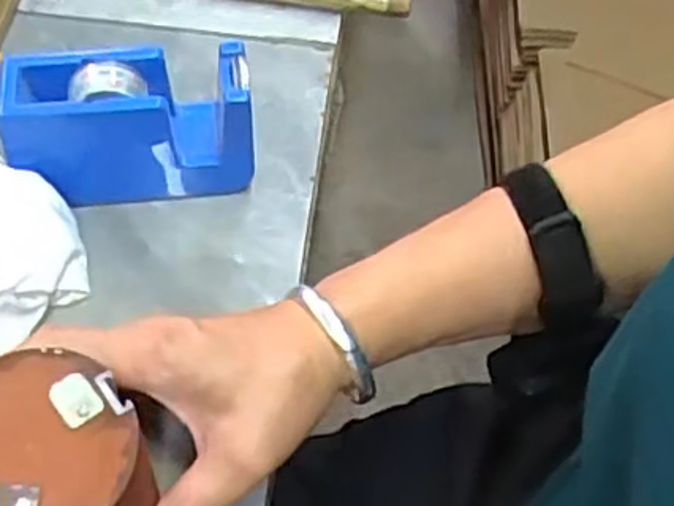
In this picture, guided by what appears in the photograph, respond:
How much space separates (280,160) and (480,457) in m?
0.202

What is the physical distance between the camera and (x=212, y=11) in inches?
23.65

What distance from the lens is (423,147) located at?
141.0 centimetres

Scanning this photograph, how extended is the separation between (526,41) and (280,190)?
814 millimetres

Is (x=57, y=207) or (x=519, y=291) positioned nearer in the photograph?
(x=519, y=291)

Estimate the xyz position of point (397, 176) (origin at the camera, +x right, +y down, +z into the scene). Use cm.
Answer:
(8.8, -11.2, 135.5)

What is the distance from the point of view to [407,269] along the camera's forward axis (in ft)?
1.350

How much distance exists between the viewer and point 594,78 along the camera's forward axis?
1.235m

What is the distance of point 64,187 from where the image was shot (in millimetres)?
502

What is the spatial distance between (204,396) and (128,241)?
153 millimetres

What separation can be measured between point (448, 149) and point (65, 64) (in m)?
1.011

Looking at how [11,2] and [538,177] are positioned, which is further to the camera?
[11,2]

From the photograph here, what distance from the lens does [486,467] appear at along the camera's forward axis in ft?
1.710

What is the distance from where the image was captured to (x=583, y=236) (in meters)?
0.402

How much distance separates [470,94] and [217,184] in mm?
1021

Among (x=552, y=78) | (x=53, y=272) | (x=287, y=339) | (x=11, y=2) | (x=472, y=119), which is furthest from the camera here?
(x=472, y=119)

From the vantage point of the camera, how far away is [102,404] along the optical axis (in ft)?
1.139

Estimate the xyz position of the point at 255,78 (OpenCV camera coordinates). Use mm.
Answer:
(-51, -109, 573)

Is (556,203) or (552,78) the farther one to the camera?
(552,78)

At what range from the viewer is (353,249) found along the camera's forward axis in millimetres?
1310

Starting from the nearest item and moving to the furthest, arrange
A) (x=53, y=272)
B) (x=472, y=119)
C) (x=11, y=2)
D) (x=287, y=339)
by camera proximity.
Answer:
(x=287, y=339) → (x=53, y=272) → (x=11, y=2) → (x=472, y=119)

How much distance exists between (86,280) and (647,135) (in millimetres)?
284

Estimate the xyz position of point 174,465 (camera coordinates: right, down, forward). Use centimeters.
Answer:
(-7.5, 9.9, 43.4)
